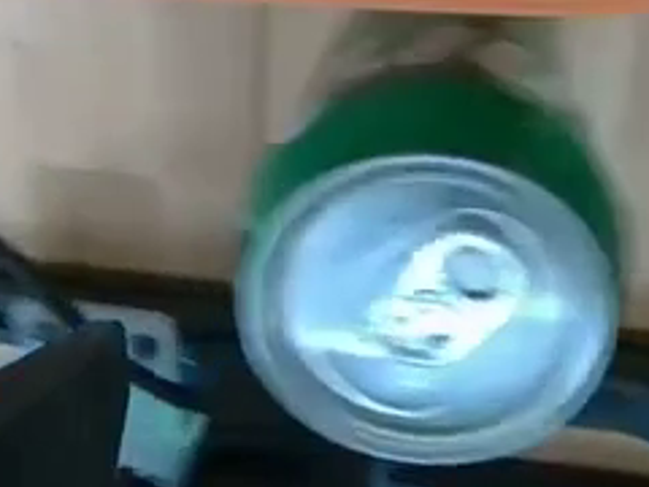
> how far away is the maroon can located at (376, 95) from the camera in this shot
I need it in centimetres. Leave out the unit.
can't see any maroon can
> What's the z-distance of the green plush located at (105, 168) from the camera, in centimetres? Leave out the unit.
not visible
> Range to the lone green can located at (428, 285), in centimetres? Leave out the unit.
13
